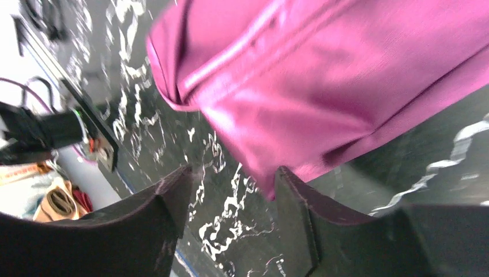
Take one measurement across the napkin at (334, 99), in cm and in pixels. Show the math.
Actual size ≈ 19.8 cm
Opposite edges: (164, 99), (460, 99)
Apparent size = 460 − 164 = 296 px
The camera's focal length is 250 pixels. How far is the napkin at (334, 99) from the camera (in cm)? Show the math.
Distance = focal length × actual size ÷ apparent size = 250 × 19.8 ÷ 296 = 16.7 cm
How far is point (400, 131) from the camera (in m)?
0.133
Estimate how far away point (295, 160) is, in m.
0.176
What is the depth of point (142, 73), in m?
0.287
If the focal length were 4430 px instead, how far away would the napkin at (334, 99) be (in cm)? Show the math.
Distance = focal length × actual size ÷ apparent size = 4430 × 19.8 ÷ 296 = 296.3 cm
